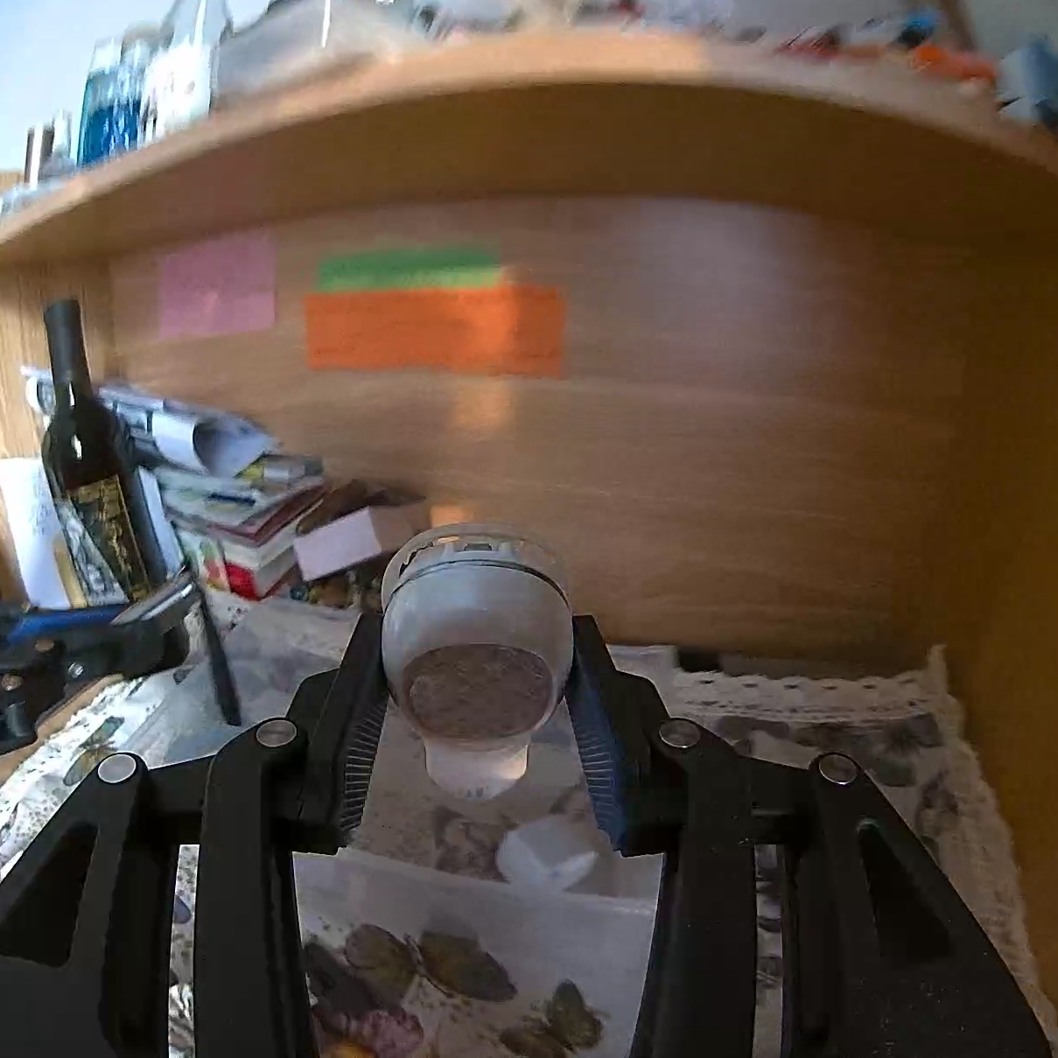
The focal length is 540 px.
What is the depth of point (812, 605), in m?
0.360
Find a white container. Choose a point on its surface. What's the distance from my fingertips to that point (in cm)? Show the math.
Where the fingertips would meet: pixel (478, 649), depth ≈ 12.9 cm
White container: pixel (459, 585), depth ≈ 10.3 cm
Forward = object depth − fingertip depth = 10.3 − 12.9 = -2.6 cm
Right of the fingertips ≈ -0.4 cm
Down from the fingertips ≈ -2.0 cm
Straight-line distance = √(forward² + right² + down²) = √((-2.6)² + (-0.4)² + (-2.0)²) = 3.3 cm
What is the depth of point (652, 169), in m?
0.227
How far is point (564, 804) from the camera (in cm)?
26.2
